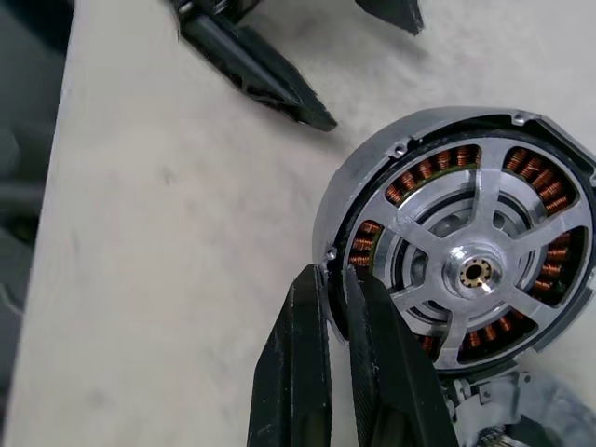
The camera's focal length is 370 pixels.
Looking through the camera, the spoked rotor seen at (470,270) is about 4.0 inches away.
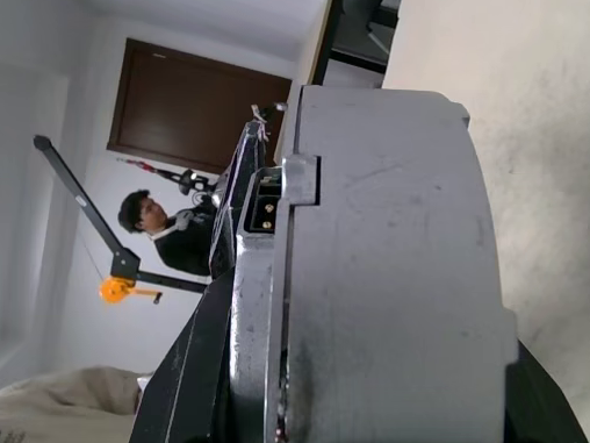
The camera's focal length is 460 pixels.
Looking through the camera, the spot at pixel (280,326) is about 2.4 inches away.
